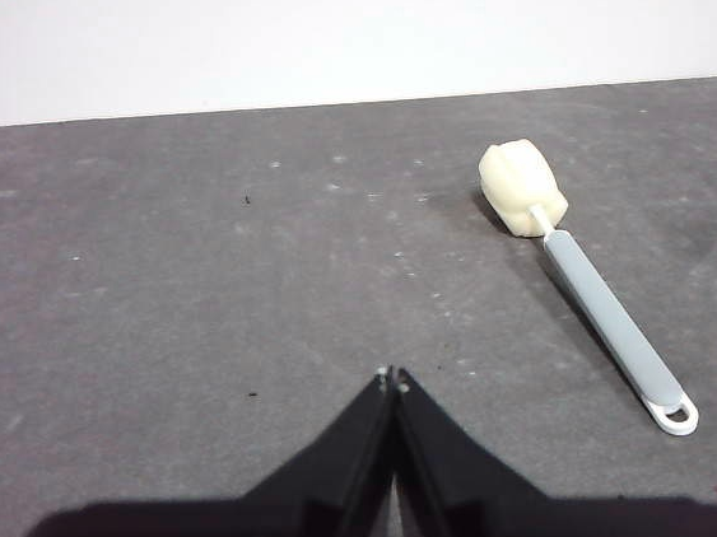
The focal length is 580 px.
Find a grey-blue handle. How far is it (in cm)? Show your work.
Location: (622, 335)
Edges: (597, 331), (625, 311)
Size in pixels = √((625 − 597)² + (331 − 311)²) = 34 px
Actual size ≈ 1.9 cm
Distance from the camera = focal length × actual size ÷ size in pixels = 580 × 1.9 ÷ 34 = 32.4 cm
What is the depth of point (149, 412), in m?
0.29
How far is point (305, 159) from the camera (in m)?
0.59
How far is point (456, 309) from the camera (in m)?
0.37
